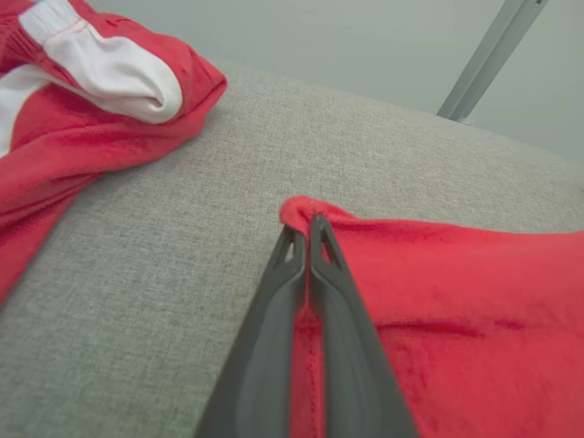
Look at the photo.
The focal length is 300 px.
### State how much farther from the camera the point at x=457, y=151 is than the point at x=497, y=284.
Approximately 3.9 inches.

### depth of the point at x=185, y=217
5.5 inches from the camera.

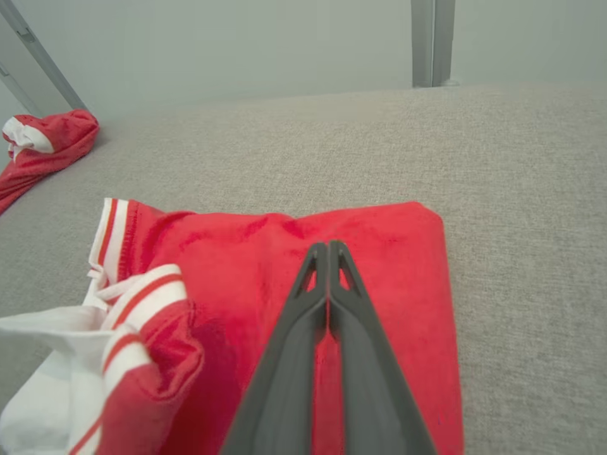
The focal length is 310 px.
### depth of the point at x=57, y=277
9.6 inches from the camera.

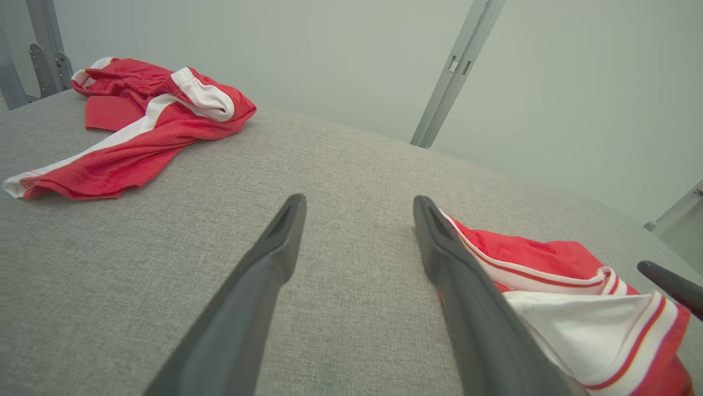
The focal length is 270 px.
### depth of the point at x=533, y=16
24.4 inches from the camera.

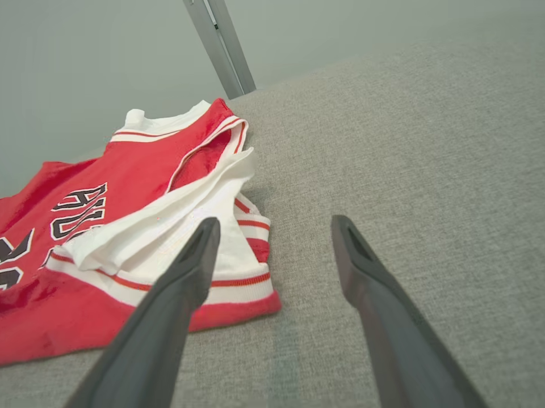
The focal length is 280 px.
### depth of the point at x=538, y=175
6.1 inches from the camera.

